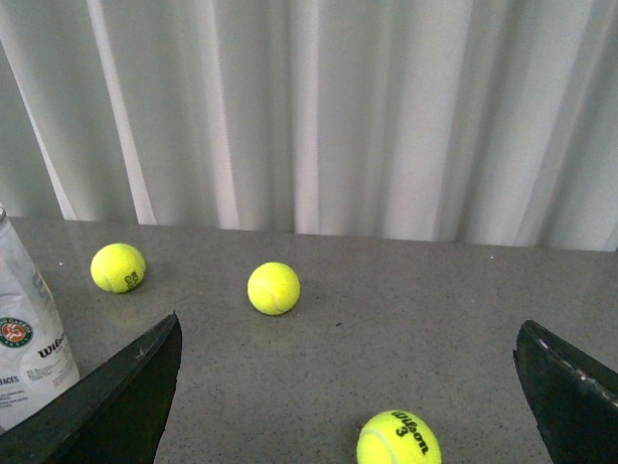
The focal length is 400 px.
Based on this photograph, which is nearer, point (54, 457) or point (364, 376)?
point (54, 457)

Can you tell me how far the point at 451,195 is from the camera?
693 mm

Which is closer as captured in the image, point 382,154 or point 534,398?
point 534,398

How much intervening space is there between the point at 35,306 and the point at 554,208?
2.510ft

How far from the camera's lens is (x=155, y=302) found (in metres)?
0.55

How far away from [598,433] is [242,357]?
0.43 meters

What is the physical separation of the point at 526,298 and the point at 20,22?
829mm

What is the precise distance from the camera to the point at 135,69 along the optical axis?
601 millimetres

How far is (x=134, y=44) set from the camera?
0.58 m

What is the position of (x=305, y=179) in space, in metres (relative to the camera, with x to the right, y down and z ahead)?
(-0.006, -0.087, 0.674)

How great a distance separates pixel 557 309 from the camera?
550mm

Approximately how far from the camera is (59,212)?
0.78 meters

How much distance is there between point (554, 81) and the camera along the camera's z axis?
0.56 meters

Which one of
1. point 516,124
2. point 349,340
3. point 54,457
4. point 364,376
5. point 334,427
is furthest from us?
point 516,124

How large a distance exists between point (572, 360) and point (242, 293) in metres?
0.52

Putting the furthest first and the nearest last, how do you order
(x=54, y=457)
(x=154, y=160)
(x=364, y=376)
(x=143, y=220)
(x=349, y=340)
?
(x=143, y=220) > (x=154, y=160) > (x=349, y=340) > (x=364, y=376) > (x=54, y=457)

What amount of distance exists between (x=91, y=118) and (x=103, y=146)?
0.05m

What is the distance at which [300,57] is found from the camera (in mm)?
579

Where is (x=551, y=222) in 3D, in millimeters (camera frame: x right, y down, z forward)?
(438, -16, 719)

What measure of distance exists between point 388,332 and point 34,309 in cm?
37.5

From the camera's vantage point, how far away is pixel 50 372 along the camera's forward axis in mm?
332

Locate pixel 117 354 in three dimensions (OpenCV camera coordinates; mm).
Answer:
(-39, 25, 81)

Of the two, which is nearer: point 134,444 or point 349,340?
point 134,444
